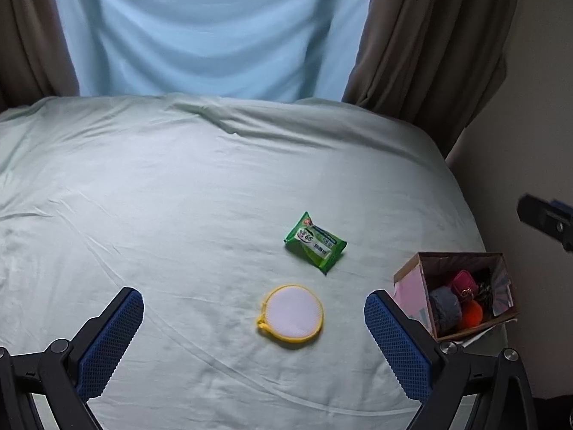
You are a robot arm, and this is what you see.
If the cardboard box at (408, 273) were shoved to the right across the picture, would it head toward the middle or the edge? The edge.
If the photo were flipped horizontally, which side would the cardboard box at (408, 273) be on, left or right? Left.
